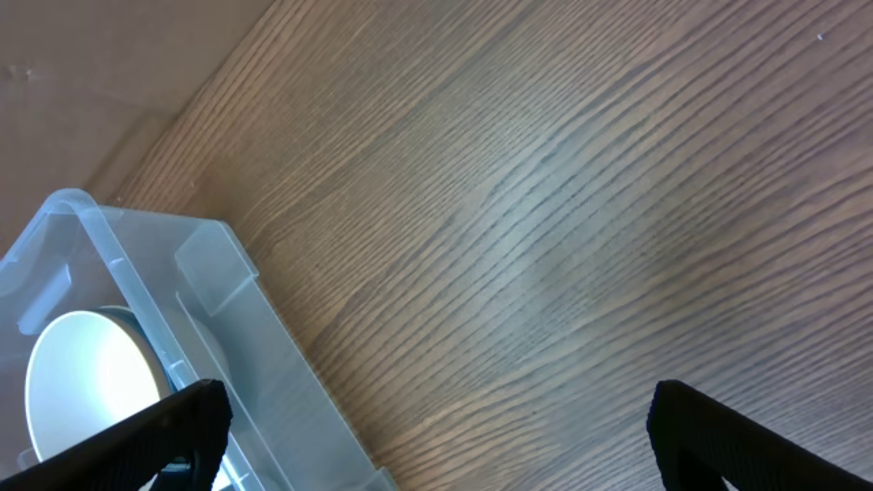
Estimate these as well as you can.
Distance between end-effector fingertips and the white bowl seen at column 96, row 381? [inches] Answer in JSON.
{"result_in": 16.7}
